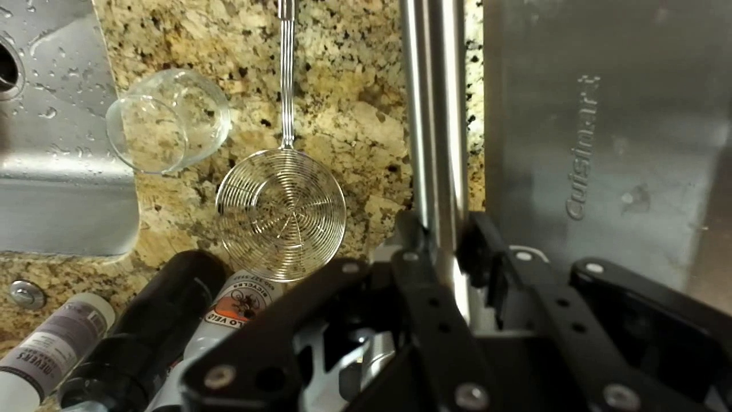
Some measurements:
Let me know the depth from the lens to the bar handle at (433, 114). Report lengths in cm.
13.5 centimetres

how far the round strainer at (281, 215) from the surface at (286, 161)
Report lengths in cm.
6.7 centimetres

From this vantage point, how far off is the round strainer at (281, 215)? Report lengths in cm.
48.7 centimetres

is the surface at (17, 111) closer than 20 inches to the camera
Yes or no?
no

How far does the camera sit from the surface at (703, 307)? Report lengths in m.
0.103 metres

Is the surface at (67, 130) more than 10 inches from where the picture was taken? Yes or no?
yes

